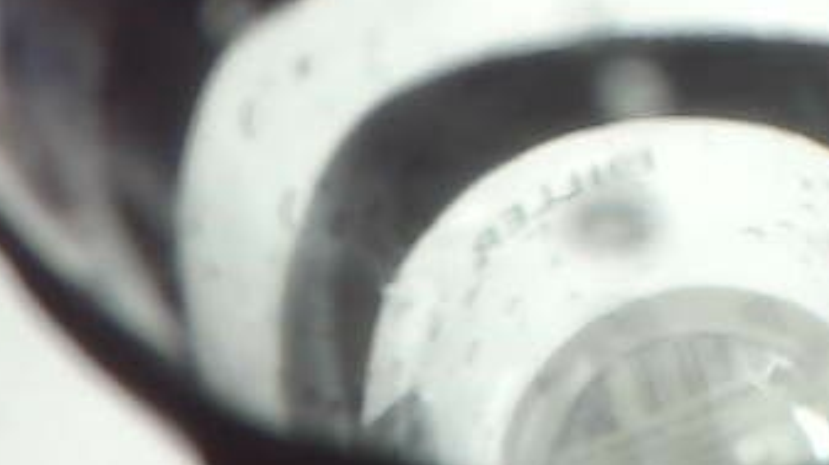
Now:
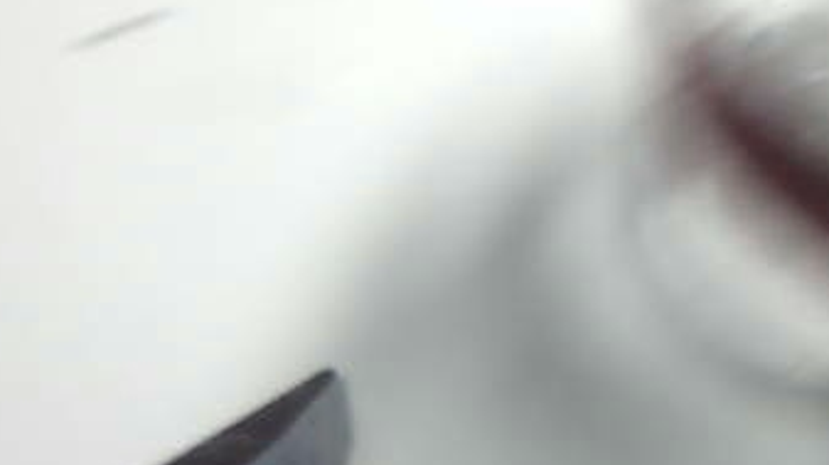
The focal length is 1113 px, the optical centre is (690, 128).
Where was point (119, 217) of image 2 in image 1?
out of view
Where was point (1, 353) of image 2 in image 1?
out of view
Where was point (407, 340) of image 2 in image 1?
out of view
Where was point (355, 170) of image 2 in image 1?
out of view
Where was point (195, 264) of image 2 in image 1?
out of view
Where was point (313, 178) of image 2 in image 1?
out of view
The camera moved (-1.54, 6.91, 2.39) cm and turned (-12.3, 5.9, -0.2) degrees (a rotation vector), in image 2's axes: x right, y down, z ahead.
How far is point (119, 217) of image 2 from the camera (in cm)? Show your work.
In image 1: out of view, so can't triangulate
Estimated depth ≈ 13.3 cm
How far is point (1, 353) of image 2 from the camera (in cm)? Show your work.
In image 1: out of view, so can't triangulate
Estimated depth ≈ 12.6 cm
